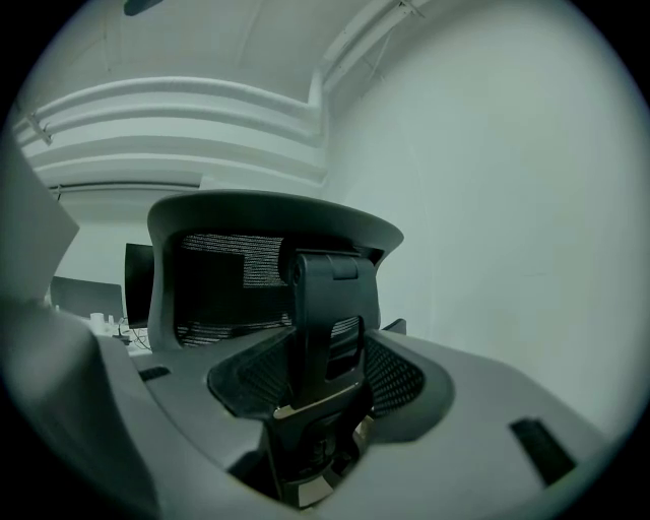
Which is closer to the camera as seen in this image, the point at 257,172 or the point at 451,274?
the point at 451,274

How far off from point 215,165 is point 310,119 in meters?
0.741

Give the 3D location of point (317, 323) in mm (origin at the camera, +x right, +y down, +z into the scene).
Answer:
(-6, 39, 84)

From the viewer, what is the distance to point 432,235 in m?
0.599

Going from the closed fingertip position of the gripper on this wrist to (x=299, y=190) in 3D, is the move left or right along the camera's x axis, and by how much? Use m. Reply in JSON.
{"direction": "left", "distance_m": 0.245}

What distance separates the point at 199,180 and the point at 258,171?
0.450 metres

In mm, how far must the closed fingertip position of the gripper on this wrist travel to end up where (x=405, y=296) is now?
715

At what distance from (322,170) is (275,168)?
410 mm

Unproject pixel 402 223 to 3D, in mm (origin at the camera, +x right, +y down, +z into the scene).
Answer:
(378, -159, 722)

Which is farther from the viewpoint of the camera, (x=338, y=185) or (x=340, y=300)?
(x=338, y=185)

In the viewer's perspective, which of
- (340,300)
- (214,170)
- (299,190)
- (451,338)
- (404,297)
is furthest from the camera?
(299,190)

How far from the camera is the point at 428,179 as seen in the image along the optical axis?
60.4 centimetres

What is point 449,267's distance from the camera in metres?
0.531

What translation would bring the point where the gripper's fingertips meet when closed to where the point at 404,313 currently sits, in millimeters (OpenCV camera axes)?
(386, 233, 577)

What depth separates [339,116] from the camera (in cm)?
118.8

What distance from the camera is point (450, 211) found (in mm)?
530

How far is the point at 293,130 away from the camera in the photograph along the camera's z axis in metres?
0.832

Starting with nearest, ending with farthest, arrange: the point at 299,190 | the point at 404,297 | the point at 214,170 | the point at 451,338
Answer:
the point at 451,338
the point at 404,297
the point at 214,170
the point at 299,190

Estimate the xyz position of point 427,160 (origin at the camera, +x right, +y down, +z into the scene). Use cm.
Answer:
(48.1, -45.8, 59.8)

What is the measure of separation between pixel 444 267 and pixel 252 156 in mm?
1394

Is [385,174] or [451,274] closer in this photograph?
[451,274]

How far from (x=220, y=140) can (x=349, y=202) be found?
1.036 metres

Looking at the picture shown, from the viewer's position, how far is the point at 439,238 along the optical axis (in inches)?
22.50

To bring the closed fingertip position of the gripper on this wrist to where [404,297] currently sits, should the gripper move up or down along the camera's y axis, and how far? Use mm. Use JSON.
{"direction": "down", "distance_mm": 153}

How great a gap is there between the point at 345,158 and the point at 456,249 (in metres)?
1.027

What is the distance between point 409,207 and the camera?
68.9 cm

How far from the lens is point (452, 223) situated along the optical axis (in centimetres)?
52.4
